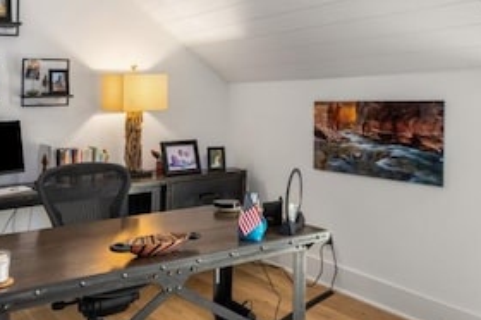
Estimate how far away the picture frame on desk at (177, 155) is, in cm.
432.8
